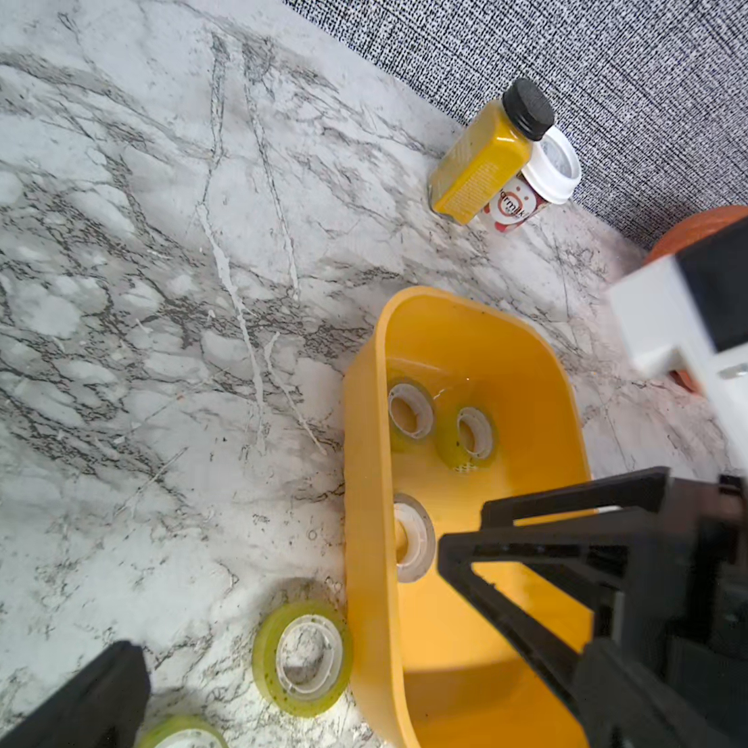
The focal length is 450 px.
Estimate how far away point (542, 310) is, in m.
0.440
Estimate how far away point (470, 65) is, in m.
0.457
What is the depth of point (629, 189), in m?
0.580
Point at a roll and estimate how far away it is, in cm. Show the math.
Pixel: (301, 696)
Edges: (252, 659), (352, 659)
Size in pixels = 352 − 252 = 100 px
Actual size ≈ 4.9 cm
Depth = focal length × actual size / size in pixels = 450 × 4.9 / 100 = 22.1 cm
